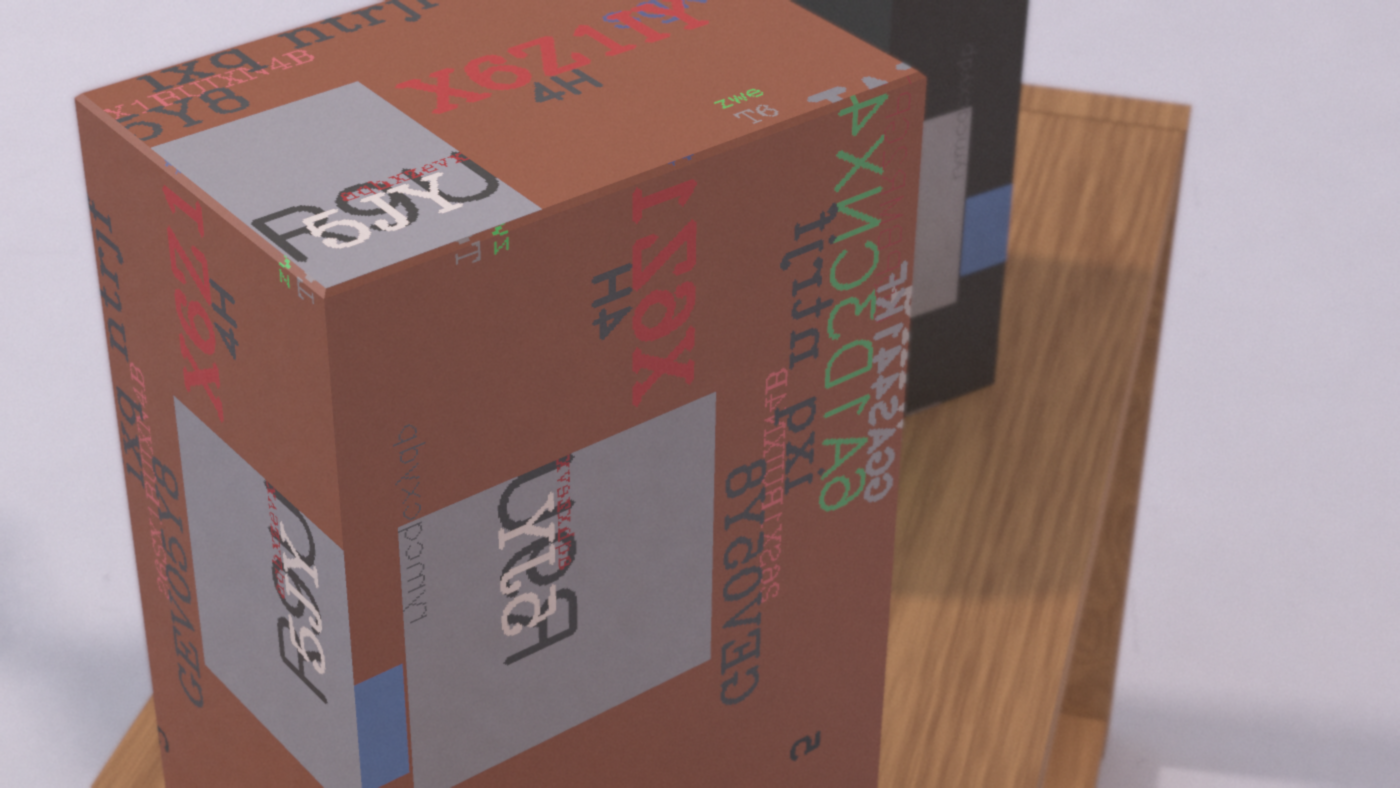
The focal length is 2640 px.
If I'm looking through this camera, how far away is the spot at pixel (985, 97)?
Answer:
approx. 21.6 inches
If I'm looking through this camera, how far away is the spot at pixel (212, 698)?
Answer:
approx. 14.9 inches
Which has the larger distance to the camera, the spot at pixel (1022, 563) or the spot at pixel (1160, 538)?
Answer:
the spot at pixel (1160, 538)
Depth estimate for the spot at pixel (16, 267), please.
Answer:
approx. 41.5 inches
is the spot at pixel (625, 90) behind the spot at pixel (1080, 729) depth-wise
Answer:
no
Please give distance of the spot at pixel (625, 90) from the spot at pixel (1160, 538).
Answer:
approx. 23.7 inches
